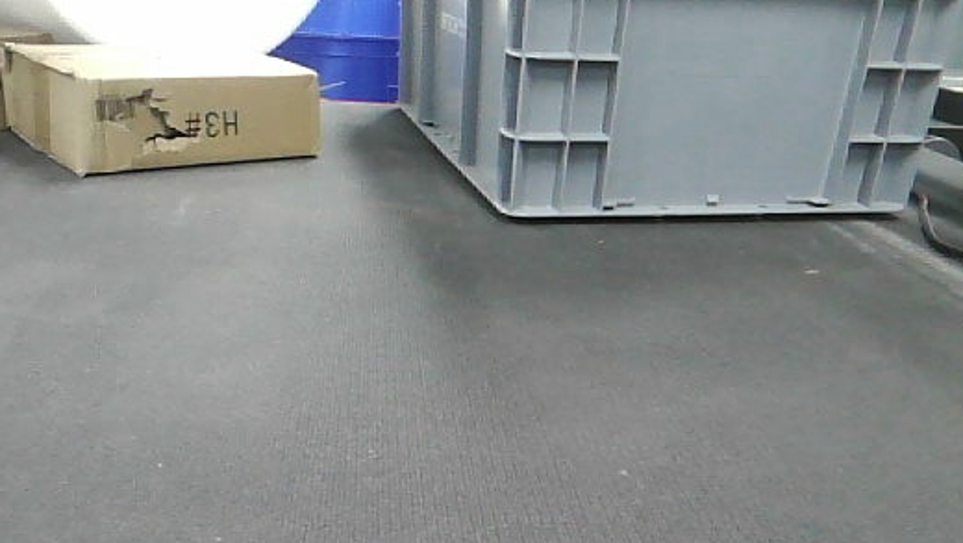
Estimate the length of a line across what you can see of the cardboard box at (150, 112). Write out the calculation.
True size ≈ 33.7 cm
Edges: (7, 109), (320, 116)
Apparent size = √((320 − 7)² + (116 − 109)²) = 313 px
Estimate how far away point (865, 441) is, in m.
0.48
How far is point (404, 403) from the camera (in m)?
0.50
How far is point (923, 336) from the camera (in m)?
0.62
